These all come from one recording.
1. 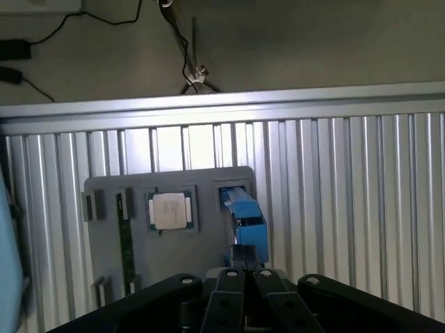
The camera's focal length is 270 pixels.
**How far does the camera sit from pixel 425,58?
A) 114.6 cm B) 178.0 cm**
A)

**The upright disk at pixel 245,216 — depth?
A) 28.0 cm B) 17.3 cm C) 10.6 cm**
B)

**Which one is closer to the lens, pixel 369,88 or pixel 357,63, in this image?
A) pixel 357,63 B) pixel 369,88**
B)

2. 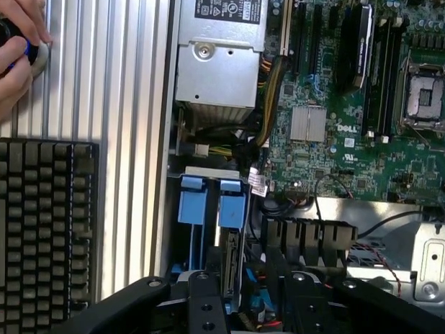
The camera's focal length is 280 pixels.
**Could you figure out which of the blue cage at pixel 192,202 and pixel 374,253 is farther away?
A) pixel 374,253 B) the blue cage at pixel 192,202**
A)

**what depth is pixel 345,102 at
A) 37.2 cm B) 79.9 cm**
A)

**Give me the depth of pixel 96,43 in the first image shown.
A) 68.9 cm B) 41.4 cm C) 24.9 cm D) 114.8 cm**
D)

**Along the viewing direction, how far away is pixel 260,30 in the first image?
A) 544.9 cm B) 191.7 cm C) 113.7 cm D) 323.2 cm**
C)

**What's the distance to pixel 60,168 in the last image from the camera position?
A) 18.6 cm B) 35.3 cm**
B)

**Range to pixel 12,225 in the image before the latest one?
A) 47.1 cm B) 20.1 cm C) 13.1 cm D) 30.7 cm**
D)

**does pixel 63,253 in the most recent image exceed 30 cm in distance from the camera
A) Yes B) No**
A)

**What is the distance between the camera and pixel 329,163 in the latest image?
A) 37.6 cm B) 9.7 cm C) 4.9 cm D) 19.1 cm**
A)

